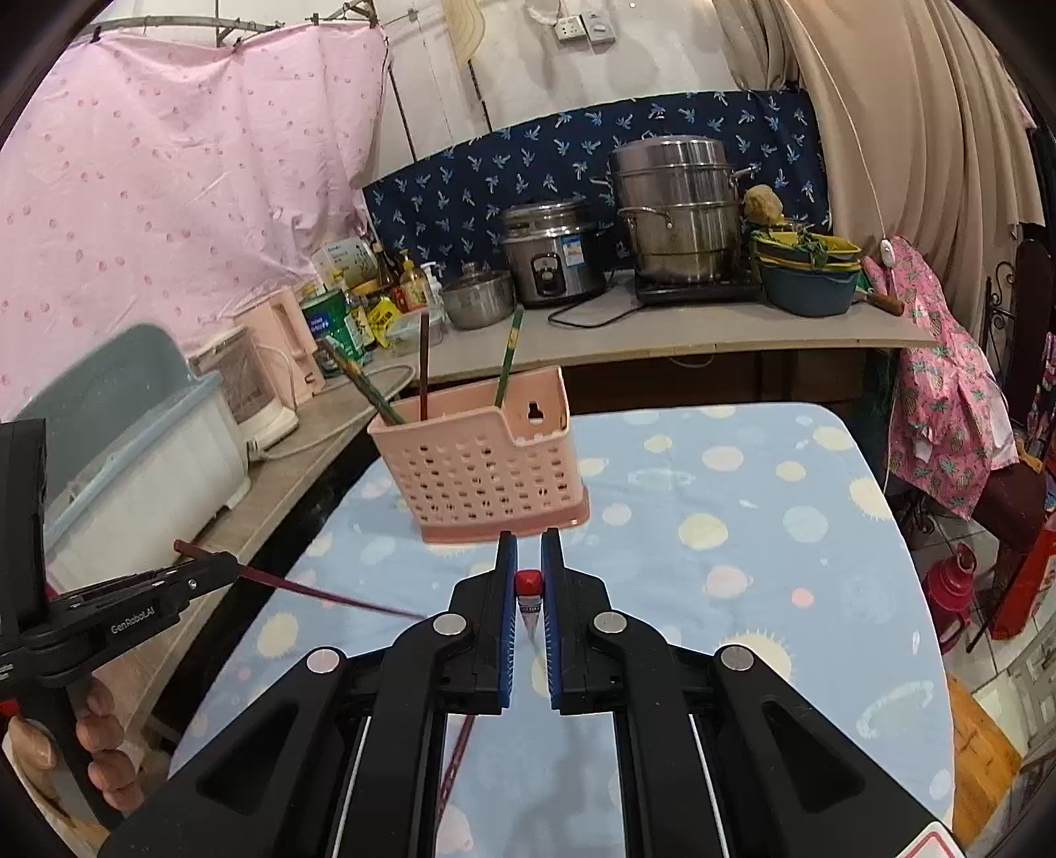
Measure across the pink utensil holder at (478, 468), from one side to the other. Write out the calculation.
Real span: about 15.7 cm
Opposite edges: (461, 386), (494, 538)
Span in pixels = sqrt((494 - 461)^2 + (538 - 386)^2) = 156 px
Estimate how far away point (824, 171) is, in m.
0.689
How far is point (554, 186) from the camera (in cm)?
101.4
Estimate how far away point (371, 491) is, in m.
0.544
